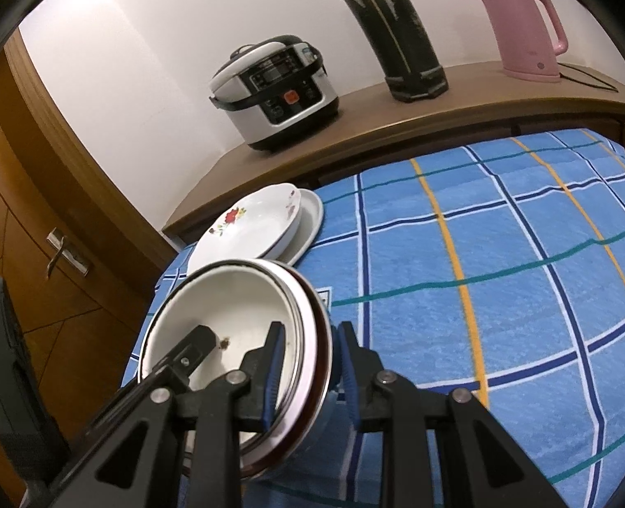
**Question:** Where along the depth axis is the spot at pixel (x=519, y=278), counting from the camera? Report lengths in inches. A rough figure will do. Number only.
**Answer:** 6

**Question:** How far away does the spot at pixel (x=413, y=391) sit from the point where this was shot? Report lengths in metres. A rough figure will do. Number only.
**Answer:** 0.07

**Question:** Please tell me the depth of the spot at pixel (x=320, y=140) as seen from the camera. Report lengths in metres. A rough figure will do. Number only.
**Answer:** 0.38

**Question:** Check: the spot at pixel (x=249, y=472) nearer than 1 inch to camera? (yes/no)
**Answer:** no

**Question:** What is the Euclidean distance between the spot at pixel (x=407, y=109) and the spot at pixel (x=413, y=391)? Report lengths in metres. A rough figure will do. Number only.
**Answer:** 0.39

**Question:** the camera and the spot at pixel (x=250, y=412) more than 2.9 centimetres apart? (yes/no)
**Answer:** yes

